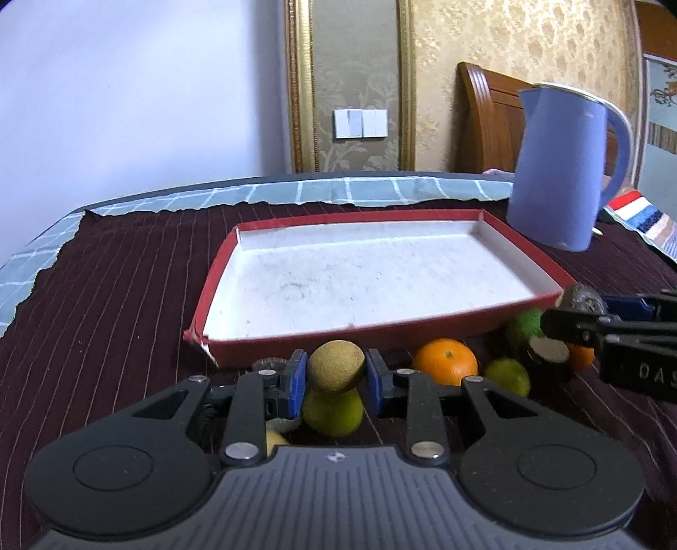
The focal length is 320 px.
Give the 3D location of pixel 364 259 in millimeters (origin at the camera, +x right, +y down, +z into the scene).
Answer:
(32, -24, 339)

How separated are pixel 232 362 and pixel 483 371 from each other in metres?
0.18

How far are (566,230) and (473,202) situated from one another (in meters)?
0.17

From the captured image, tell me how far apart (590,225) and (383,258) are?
0.33 m

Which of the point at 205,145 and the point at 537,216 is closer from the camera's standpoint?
the point at 537,216

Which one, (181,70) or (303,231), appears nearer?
(303,231)

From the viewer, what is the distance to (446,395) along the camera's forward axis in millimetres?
91

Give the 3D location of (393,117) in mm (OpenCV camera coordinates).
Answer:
(183, -518, 898)

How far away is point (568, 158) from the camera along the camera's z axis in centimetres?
31.2

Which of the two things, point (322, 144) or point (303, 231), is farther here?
point (322, 144)

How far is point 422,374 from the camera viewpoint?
0.342 feet

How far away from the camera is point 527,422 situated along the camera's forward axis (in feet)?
0.20

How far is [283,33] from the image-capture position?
0.67 m

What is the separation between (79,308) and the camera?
0.27 metres

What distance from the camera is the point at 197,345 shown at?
190 mm

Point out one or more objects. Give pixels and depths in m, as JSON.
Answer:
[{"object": "yellow-green lime", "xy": [334, 413], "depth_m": 0.155}, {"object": "tan kiwi", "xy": [335, 366], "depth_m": 0.139}, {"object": "red tray", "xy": [423, 328], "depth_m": 0.212}, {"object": "dark striped cloth", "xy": [119, 288], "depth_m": 0.306}]

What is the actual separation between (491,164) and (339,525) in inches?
47.36

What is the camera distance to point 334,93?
0.80 m
